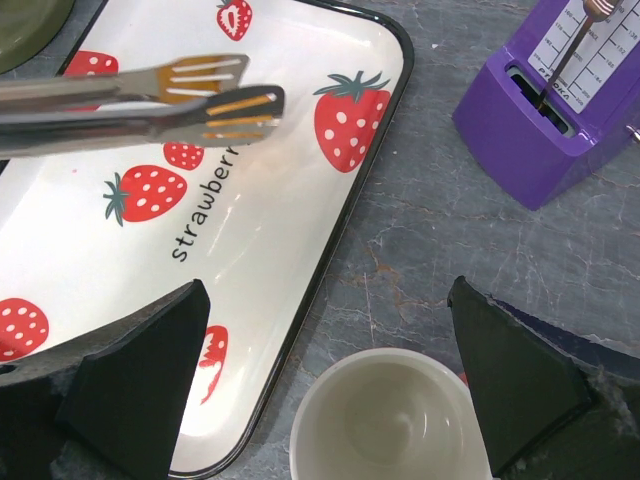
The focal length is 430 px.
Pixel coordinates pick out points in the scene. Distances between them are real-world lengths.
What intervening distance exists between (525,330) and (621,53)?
0.172 meters

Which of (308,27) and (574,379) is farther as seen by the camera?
(308,27)

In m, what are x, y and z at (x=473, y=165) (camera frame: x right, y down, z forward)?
(0.110, -0.053, 0.306)

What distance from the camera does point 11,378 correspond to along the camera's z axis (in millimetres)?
69

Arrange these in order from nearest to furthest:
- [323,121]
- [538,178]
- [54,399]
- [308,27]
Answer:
[54,399] → [538,178] → [323,121] → [308,27]

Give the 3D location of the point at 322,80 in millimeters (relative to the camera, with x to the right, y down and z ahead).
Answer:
(2, -124, 335)

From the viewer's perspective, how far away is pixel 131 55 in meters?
0.364

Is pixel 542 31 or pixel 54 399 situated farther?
pixel 542 31

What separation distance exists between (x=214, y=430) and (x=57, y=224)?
19.5 cm

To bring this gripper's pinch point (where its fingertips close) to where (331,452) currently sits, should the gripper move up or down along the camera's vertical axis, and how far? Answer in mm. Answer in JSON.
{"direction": "down", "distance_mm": 90}

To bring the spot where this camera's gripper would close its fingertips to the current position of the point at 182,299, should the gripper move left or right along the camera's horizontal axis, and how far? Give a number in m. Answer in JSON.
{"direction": "left", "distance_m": 0.042}

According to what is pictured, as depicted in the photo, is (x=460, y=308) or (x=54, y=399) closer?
(x=54, y=399)

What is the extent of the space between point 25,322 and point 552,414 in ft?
1.132

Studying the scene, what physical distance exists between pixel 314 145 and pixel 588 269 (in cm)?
20.6

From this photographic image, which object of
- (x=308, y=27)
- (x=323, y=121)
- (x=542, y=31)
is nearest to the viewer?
(x=542, y=31)

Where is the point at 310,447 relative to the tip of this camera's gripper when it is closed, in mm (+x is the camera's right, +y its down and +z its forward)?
(-7, 72, 35)

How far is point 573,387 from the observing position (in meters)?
0.073

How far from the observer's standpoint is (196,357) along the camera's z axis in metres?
0.138

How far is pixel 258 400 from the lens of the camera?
0.264 metres

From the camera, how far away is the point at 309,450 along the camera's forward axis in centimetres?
18.3

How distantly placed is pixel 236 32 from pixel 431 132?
0.595ft

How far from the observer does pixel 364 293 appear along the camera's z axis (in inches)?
11.48

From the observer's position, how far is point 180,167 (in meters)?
0.331

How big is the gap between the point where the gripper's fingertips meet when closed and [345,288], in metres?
0.146

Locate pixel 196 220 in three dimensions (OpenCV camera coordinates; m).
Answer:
(-0.090, -0.014, 0.317)

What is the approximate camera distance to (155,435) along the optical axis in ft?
0.350

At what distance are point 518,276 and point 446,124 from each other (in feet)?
0.398
